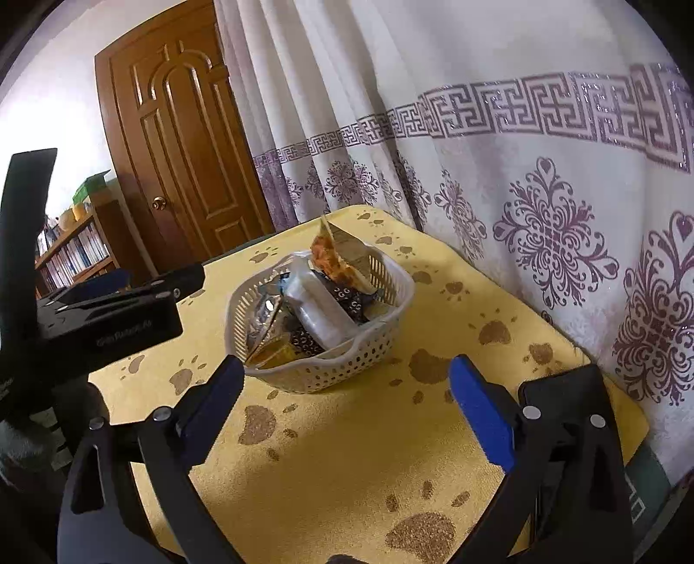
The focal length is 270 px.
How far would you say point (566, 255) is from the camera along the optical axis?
0.173 metres

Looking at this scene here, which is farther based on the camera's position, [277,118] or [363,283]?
[277,118]

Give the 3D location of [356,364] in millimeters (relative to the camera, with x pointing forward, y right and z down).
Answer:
(210, 10, 65)

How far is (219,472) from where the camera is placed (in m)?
0.172

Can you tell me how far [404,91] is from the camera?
290 mm

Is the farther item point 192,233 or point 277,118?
point 192,233

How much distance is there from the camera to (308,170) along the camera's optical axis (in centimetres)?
79.6

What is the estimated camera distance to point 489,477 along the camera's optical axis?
12.5cm

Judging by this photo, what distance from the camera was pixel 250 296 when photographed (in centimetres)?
29.5

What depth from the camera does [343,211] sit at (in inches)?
24.15

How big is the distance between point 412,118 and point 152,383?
0.521 m

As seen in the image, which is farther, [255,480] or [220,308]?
[220,308]

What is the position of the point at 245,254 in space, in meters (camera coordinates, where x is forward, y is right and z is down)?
(0.569, -0.222, -0.068)

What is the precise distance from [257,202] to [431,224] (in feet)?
3.667

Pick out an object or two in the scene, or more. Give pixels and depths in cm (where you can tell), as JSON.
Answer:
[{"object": "white perforated basket", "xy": [348, 369]}, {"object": "yellow tablecloth", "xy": [348, 456], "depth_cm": 17.3}, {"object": "white packet", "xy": [316, 304], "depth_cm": 20.0}, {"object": "orange packet", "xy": [330, 255], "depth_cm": 23.9}]

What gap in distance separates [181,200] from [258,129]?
2.039 ft

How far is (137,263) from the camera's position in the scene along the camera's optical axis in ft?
3.723

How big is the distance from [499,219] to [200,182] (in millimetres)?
1370
